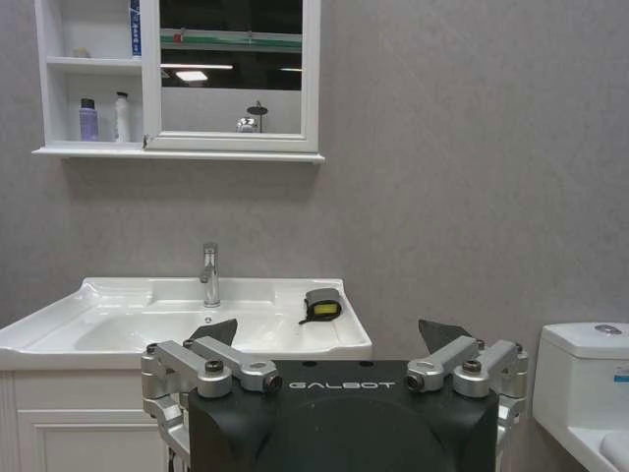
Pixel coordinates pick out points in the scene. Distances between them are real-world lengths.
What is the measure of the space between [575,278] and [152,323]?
1379 mm

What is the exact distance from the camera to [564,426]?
3.882 feet

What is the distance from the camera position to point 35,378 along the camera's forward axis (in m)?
0.770

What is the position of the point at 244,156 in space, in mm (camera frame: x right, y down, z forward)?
(-181, -231, 1081)

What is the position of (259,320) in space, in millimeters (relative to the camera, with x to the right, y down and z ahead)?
(-143, 239, 1128)

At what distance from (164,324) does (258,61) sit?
0.804 m

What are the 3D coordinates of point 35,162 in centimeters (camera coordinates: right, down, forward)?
(-84.0, -23.4, 117.2)

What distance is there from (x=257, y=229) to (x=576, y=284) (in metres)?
1.097

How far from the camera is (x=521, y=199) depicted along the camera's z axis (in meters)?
1.251

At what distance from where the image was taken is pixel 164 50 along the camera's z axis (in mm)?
1061

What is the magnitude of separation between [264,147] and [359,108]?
33.5 centimetres

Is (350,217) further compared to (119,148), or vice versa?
(350,217)

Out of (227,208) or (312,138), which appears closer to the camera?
(312,138)

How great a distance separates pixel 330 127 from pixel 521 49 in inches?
25.46

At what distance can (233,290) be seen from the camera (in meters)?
1.223

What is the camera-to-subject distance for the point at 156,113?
1058 millimetres

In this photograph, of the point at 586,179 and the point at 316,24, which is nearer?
the point at 316,24

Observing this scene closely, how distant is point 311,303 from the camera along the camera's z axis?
106.6 cm

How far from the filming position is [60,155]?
117.0cm

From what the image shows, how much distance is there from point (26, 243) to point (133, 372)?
0.748 metres

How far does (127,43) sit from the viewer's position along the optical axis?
44.48 inches
